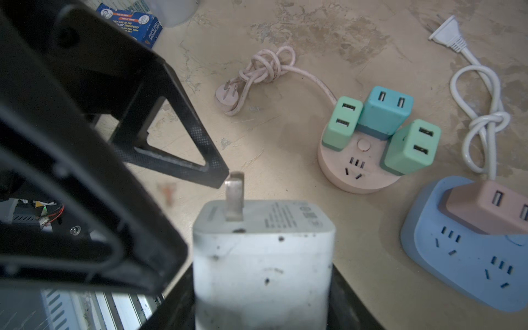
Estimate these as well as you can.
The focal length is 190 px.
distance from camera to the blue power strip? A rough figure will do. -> 0.17 metres
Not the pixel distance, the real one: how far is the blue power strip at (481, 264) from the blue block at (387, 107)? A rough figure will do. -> 0.16 metres
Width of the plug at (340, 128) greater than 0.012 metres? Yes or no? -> yes
